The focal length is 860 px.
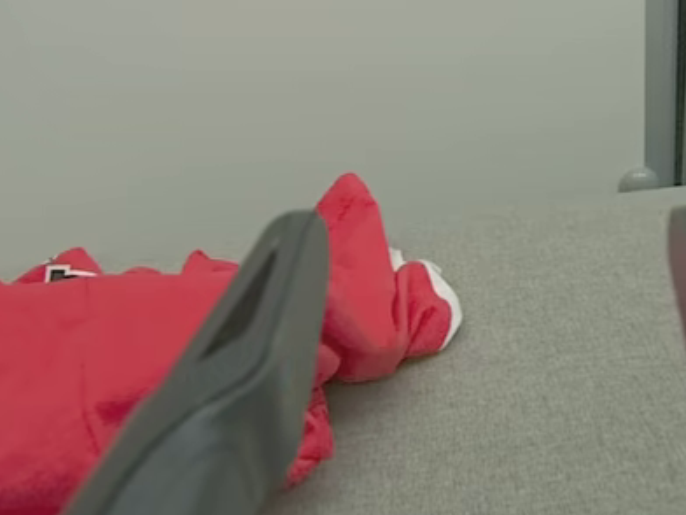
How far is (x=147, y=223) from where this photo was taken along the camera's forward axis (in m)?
0.861

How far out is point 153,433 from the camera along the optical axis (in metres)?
0.079

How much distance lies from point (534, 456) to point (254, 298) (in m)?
0.223

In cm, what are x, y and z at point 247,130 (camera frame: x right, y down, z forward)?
(-8.5, -11.6, 80.7)

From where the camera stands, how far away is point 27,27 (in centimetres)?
77.6

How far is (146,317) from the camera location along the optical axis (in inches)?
11.02

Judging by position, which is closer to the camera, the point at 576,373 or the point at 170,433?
the point at 170,433

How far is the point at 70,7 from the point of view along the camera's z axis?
2.508 ft

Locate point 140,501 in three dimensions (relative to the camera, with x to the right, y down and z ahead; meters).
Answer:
(-0.015, 0.019, 0.074)

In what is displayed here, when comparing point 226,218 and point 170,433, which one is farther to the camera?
point 226,218

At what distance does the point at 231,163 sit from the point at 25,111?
182 millimetres

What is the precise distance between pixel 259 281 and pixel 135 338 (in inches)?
7.24

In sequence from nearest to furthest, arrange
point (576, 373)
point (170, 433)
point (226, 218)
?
point (170, 433) → point (576, 373) → point (226, 218)

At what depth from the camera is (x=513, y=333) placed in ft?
1.183

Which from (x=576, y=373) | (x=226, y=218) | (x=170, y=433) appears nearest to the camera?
(x=170, y=433)

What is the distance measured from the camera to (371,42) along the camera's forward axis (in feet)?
2.483

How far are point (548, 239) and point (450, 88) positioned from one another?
357 millimetres

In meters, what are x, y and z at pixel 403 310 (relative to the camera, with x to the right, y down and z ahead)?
(0.024, 0.021, 0.343)

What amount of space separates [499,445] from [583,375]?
0.049 metres

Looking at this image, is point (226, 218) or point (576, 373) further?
point (226, 218)

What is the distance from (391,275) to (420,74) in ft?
1.491

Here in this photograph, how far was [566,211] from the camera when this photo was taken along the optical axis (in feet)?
1.590

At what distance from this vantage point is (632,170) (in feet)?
2.598
